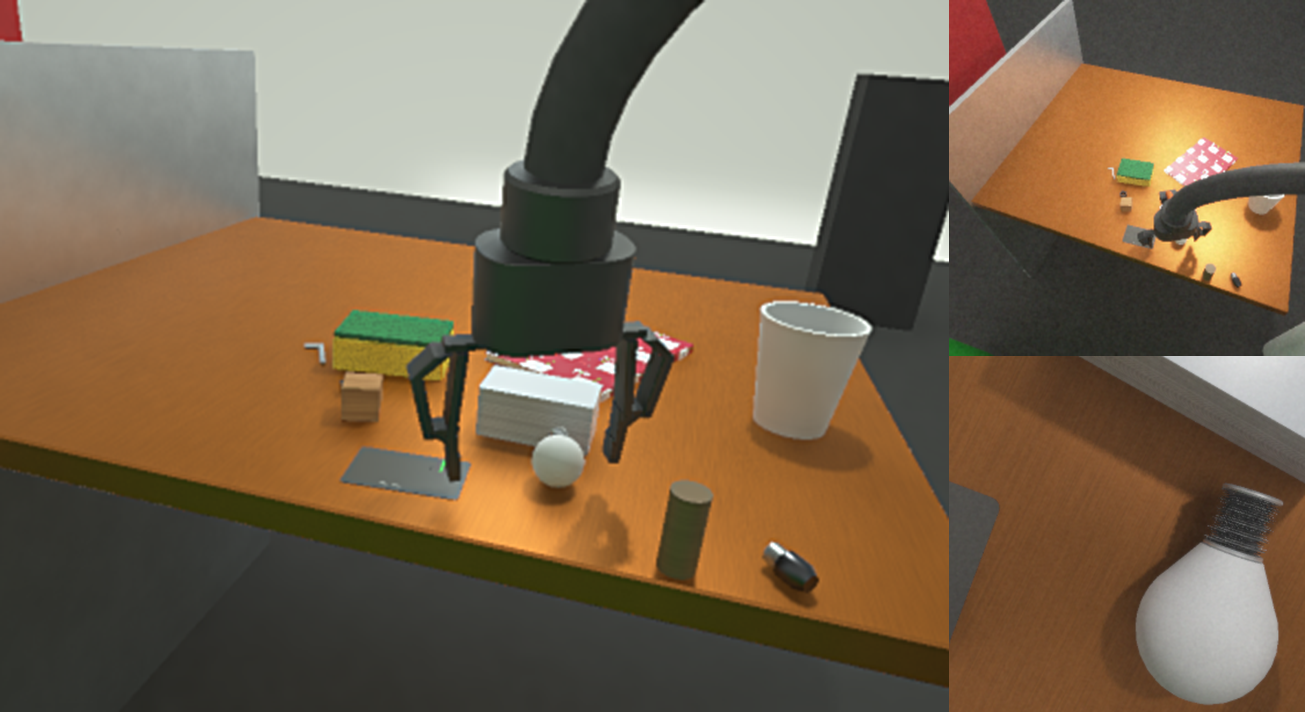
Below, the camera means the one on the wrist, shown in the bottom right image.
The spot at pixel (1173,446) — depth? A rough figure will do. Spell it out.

fourteen centimetres

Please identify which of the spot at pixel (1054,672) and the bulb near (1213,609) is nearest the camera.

the bulb near (1213,609)

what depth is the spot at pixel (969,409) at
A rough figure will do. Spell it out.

thirteen centimetres

